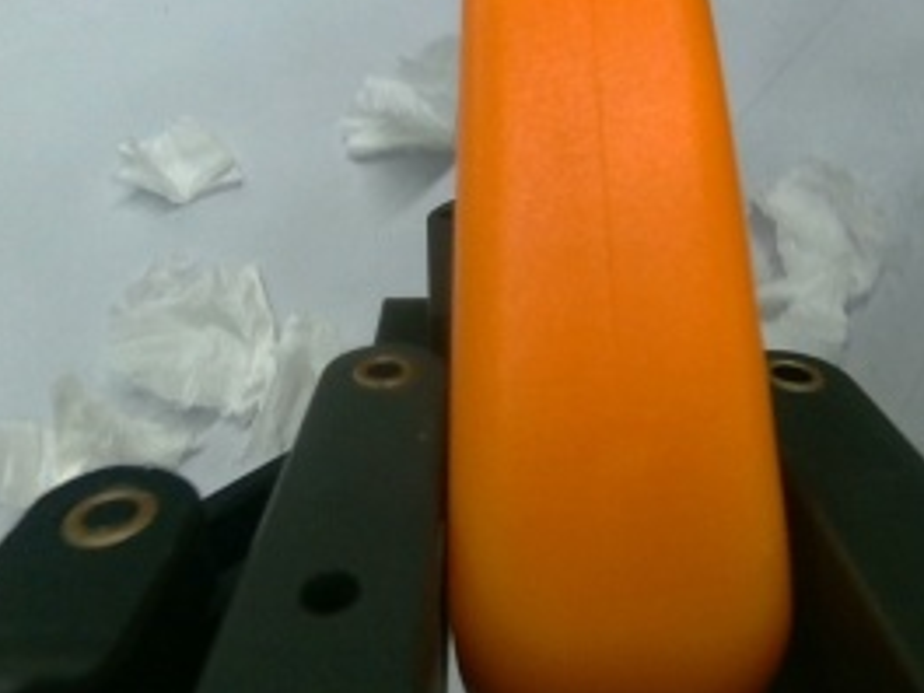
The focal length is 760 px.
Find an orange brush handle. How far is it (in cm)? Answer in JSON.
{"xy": [621, 533], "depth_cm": 6.4}
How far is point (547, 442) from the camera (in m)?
0.067
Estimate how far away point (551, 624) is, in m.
0.062
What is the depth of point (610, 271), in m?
0.073
